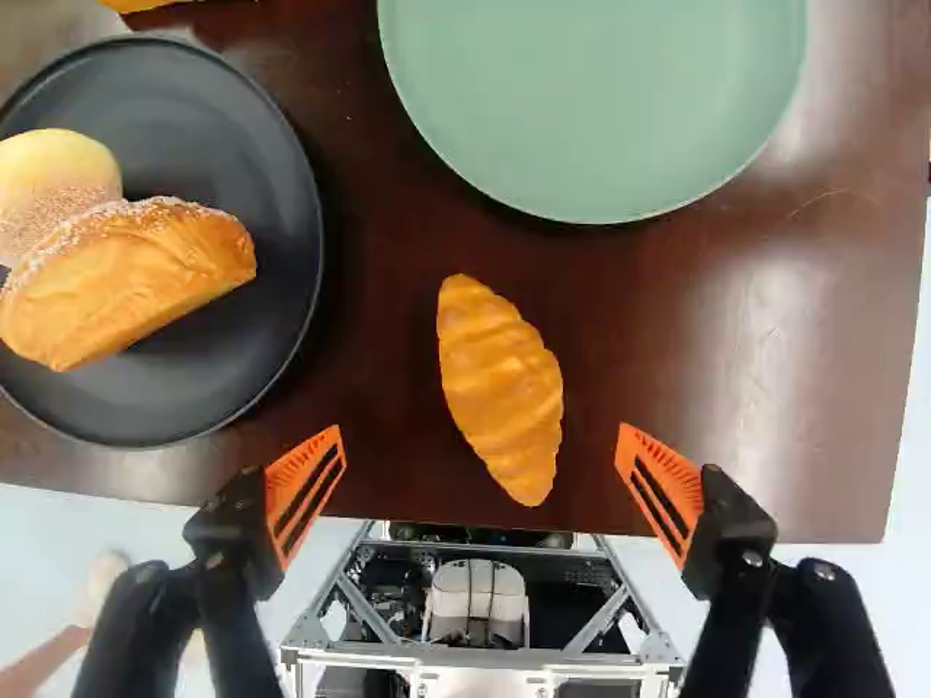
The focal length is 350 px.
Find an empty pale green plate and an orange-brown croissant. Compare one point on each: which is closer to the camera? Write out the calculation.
Empty pale green plate: pixel (597, 109), depth ≈ 21.3 cm
Orange-brown croissant: pixel (501, 390), depth ≈ 18.4 cm
Depths: 18.4 < 21.3
Answer: orange-brown croissant
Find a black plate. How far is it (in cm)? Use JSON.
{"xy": [144, 415], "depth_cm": 22.5}
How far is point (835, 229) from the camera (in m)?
0.22
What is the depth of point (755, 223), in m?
0.22
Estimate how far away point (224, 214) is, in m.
0.20
